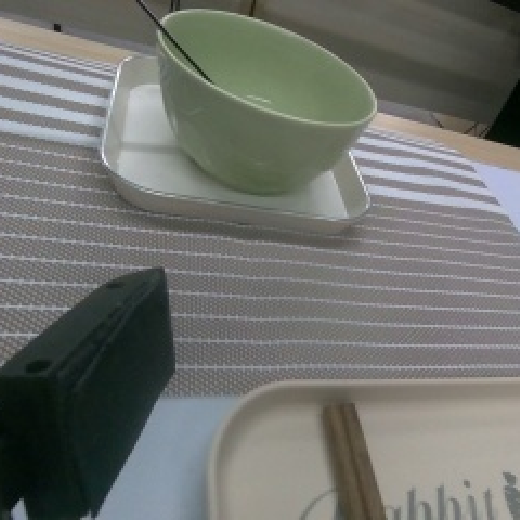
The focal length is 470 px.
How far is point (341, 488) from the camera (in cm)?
16.7
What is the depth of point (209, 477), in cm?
14.5
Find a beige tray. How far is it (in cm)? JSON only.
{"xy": [161, 180], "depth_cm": 25.3}
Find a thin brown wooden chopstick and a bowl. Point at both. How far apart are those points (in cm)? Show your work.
Thin brown wooden chopstick: at (358, 488), depth ~ 16.8 cm
Bowl: at (269, 124), depth ~ 21.6 cm
Gap in the image plane ~ 14.9 cm
Depth gap = 21.6 - 16.8 = 4.8 cm
Straight-line distance = sqrt(gap in the image plane**2 + depth gap**2) = sqrt(14.9**2 + 4.8**2) = 15.7 cm
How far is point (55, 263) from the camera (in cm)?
19.7
